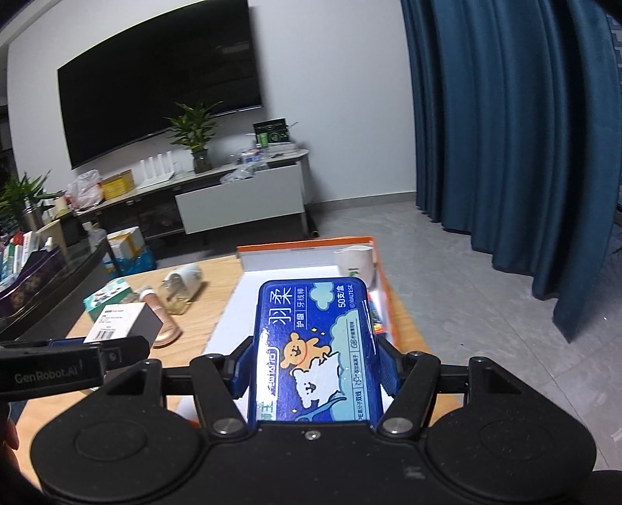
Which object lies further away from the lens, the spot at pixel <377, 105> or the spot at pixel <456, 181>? spot at pixel <377, 105>
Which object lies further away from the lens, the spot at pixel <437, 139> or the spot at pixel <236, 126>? spot at pixel <236, 126>
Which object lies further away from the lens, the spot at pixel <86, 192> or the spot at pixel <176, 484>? spot at pixel <86, 192>
